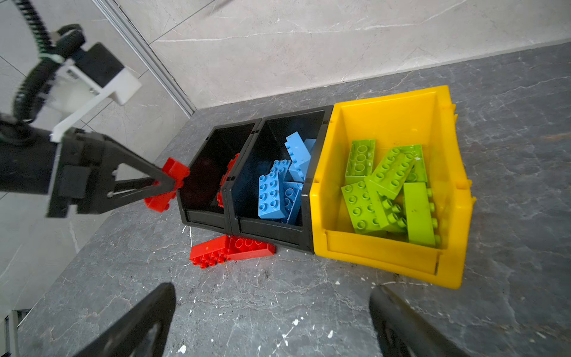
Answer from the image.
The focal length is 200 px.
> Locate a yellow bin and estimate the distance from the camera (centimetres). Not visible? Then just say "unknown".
(379, 253), 18.2 centimeters
